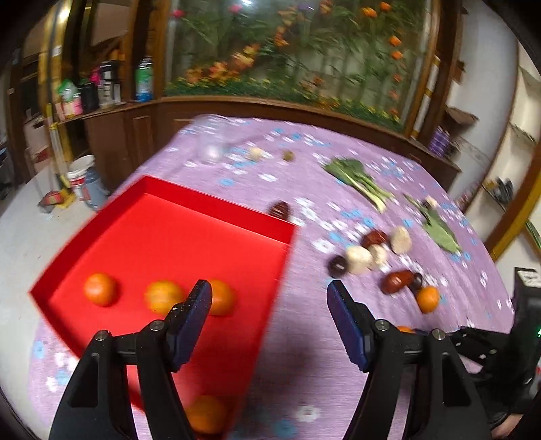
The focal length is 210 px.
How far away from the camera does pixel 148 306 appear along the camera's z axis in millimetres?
166

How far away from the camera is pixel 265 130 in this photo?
1.823 ft

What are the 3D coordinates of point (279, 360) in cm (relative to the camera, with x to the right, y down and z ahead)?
(0.9, 11.7, 15.7)

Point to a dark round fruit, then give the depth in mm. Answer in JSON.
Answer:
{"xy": [337, 266], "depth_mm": 225}

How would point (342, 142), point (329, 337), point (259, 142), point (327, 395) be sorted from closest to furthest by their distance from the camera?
1. point (327, 395)
2. point (329, 337)
3. point (259, 142)
4. point (342, 142)

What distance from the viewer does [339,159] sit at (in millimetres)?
433

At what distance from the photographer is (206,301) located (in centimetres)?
10.4

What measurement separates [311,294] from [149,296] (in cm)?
16.2

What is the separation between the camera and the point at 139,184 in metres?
0.255

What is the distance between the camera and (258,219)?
0.250 m

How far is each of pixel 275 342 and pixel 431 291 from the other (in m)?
0.206

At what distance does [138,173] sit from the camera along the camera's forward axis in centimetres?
33.2

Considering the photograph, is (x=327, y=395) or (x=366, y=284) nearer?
(x=327, y=395)

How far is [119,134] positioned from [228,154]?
119.8 cm

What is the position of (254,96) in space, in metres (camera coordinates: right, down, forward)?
(-0.096, -0.829, 1.123)

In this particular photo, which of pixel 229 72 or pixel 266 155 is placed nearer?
pixel 266 155

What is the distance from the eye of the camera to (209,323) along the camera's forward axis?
0.171 meters

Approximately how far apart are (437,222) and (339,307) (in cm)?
44.0

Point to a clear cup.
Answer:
(210, 146)
